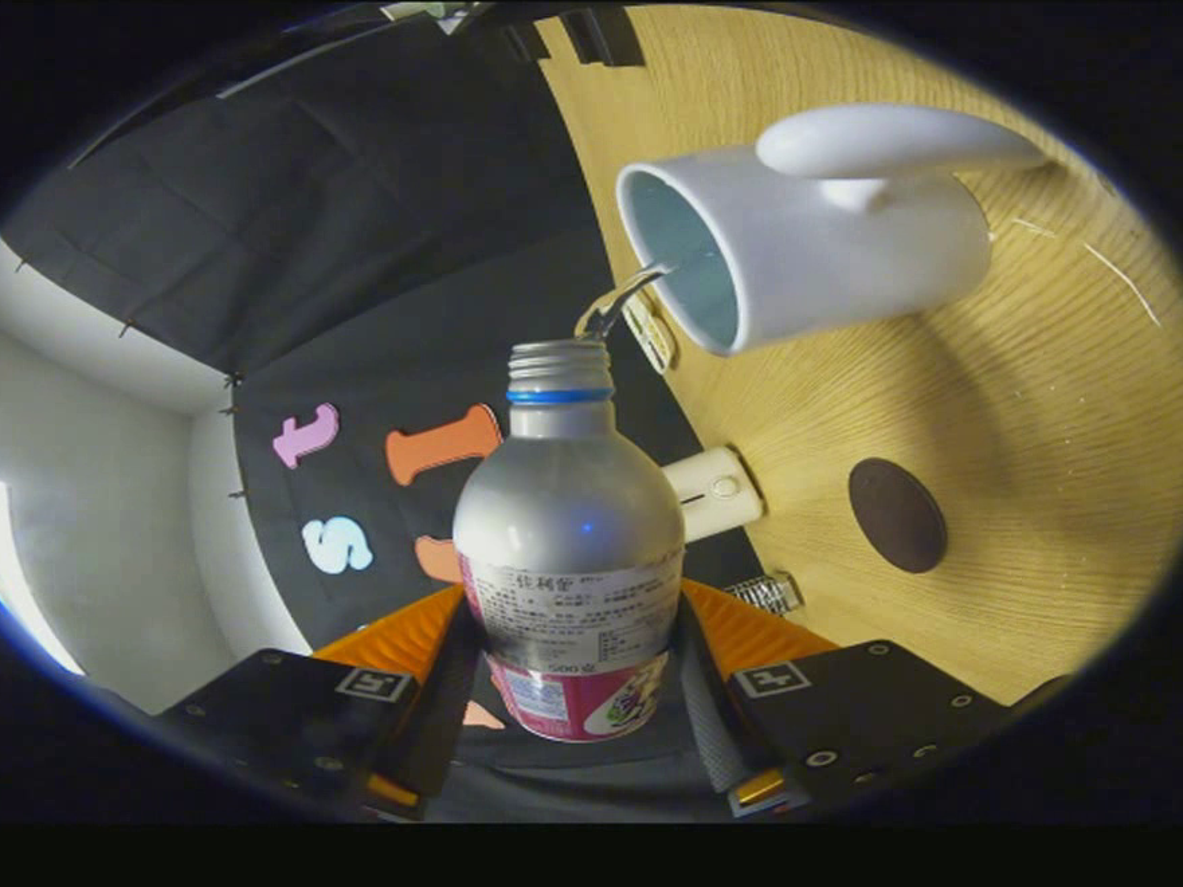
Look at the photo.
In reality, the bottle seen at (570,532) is 59 mm wide.
